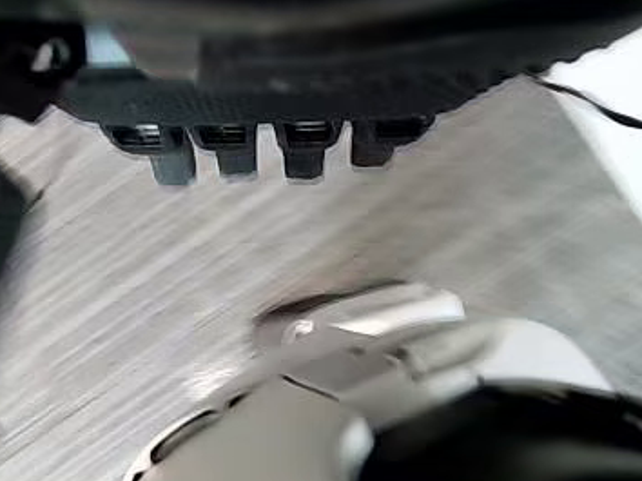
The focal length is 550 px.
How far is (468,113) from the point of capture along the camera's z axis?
24.68 inches

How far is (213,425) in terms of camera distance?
14.1 cm

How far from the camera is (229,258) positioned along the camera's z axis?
61.6 centimetres

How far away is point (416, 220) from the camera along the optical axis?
2.034 ft

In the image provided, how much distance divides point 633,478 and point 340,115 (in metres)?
0.084

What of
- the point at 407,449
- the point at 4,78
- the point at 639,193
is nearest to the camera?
the point at 4,78

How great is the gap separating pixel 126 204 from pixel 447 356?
0.517m

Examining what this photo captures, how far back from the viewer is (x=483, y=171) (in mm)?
624

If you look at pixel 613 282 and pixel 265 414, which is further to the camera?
pixel 613 282

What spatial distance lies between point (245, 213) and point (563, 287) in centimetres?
35.2

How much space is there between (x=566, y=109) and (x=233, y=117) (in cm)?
61.3

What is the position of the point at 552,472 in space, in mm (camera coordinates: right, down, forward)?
(43, 44, 106)

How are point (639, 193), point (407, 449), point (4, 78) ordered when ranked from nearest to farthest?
point (4, 78) → point (407, 449) → point (639, 193)

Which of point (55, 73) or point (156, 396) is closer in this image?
point (55, 73)

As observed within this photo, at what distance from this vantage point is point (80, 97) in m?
0.066

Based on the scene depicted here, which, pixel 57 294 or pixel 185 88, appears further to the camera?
pixel 57 294

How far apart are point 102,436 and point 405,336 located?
1.728ft

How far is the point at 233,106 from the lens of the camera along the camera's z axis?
6.9 cm

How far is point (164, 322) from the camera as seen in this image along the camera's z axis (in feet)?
2.007

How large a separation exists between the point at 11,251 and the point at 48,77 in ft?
0.215

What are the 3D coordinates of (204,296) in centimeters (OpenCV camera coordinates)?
(-13.4, 6.5, 61.4)

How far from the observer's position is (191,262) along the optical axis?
2.019 feet

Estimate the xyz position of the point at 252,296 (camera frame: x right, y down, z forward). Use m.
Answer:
(-0.078, 0.065, 0.615)
